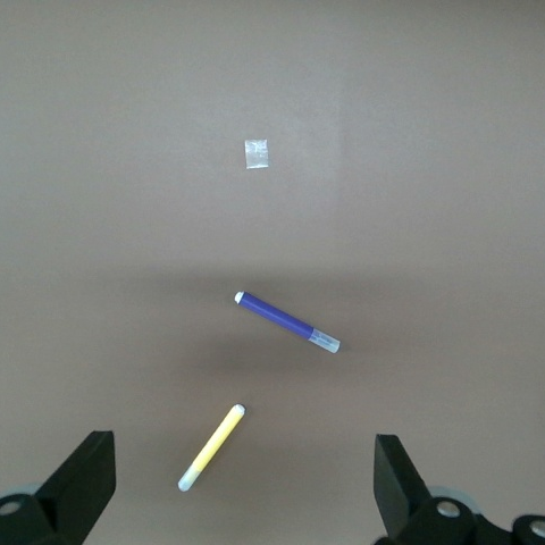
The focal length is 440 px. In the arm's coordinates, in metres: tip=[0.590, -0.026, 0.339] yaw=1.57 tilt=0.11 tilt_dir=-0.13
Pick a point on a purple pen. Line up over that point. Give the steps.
Purple pen: at (243, 300)
Going straight down, the gripper lands at: (269, 271)
Offset right in the image: about -0.030 m
Offset up in the image: about -0.032 m
Image right, in the arm's axes = (cos(yaw), sin(yaw)) = (cos(1.57), sin(1.57)) = (0.001, 1.000)
Image up, in the arm's axes = (-sin(yaw), cos(yaw)) = (-1.000, 0.001)
Move = offset right * image right + offset up * image up = -0.030 * (0.001, 1.000) + (-0.032) * (-1.000, 0.001) = (0.032, -0.030) m
Target = tip + move = (0.590, -0.026) + (0.032, -0.030) = (0.622, -0.056) m
Distance to move = sqrt(0.032^2 + (-0.030)^2) = 0.044 m
Lined up to begin with (within 0.02 m)? 0.044 >= 0.02, so no
